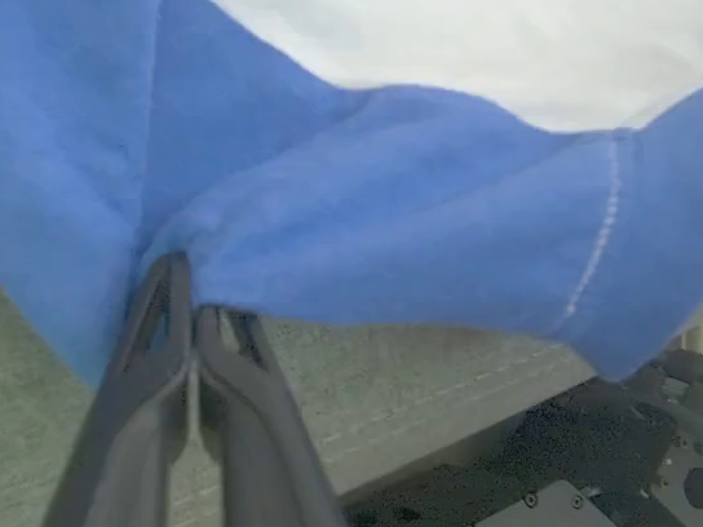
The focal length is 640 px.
How far off is the spot at pixel column 36, row 415 from whoever took this picture?
Answer:
11.2 cm.
How far off is the spot at pixel column 397, row 65 from whoever took this picture?
Answer:
16.0 cm.
How far off is the spot at pixel column 397, row 107 from whoever took this picture?
Answer:
15.2 cm.
How far off is the spot at pixel column 372, row 44 from whoever took this picture?
Answer:
15.7 cm.
